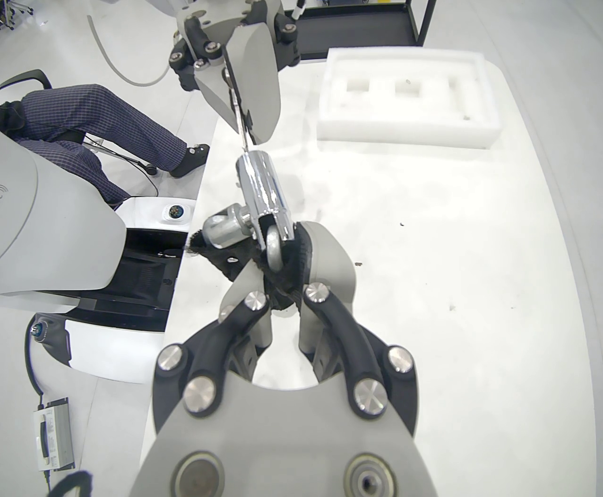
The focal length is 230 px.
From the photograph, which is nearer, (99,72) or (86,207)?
(86,207)

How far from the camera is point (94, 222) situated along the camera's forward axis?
35.1cm

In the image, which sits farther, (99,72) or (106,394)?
(99,72)

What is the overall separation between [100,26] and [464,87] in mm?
3536

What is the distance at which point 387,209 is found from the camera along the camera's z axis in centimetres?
36.3

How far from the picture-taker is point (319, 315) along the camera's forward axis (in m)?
0.084

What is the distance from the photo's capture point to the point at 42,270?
0.277 meters

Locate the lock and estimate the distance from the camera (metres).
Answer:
[261,186], 0.106 metres

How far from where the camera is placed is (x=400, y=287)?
325 mm

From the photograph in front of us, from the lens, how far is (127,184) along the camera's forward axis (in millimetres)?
1243

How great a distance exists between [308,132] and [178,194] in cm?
101.7

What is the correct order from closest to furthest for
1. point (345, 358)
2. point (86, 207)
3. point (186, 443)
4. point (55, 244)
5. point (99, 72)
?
point (186, 443), point (345, 358), point (55, 244), point (86, 207), point (99, 72)

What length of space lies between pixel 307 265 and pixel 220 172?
392 millimetres

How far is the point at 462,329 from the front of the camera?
300 millimetres

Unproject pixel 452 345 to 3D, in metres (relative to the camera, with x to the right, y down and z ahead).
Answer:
(0.196, 0.127, 0.296)

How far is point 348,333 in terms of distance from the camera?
76mm

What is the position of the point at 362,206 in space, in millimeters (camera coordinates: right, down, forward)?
(96, -69, 370)

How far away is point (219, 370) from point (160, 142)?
1251 millimetres
